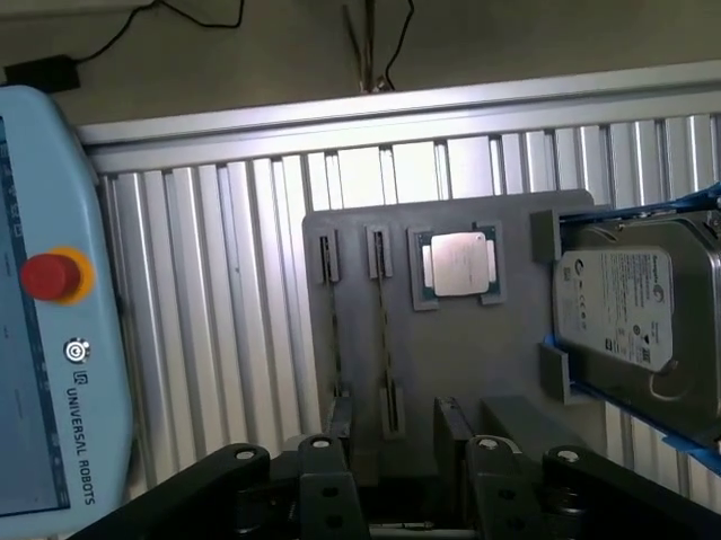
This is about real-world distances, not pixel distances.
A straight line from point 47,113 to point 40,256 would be 0.092 metres long.
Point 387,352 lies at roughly 0.314 metres from the camera.
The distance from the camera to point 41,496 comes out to 0.293 metres.
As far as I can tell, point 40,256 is 0.261 metres from the camera.
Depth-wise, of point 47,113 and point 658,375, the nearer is point 658,375.
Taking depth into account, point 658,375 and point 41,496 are 0.380 metres apart.
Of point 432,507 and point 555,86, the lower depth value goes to point 432,507.
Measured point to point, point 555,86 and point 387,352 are 0.225 metres apart.
